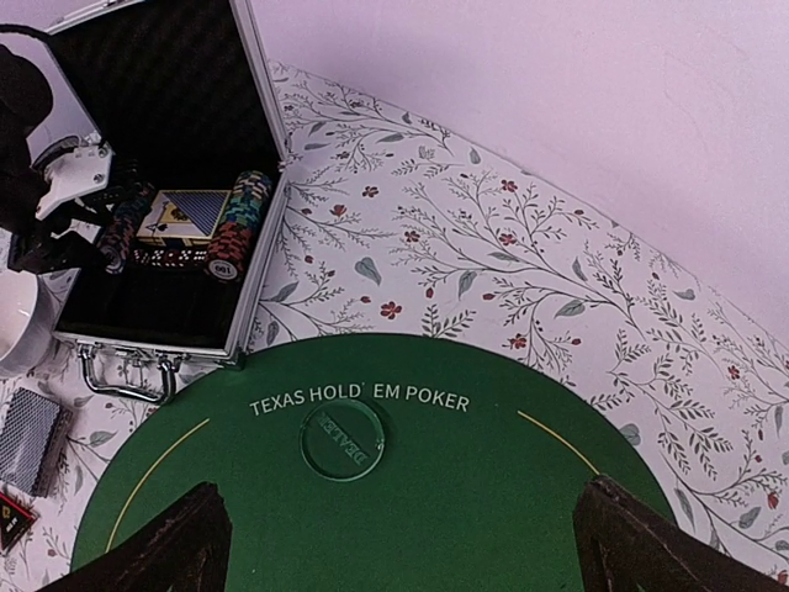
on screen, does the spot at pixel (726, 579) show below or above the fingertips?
below
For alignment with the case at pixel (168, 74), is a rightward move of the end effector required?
no
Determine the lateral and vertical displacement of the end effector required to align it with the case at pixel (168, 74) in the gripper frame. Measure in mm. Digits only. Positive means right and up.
(-203, 136)
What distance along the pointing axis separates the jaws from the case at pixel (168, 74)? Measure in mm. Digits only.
295
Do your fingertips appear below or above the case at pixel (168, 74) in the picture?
below
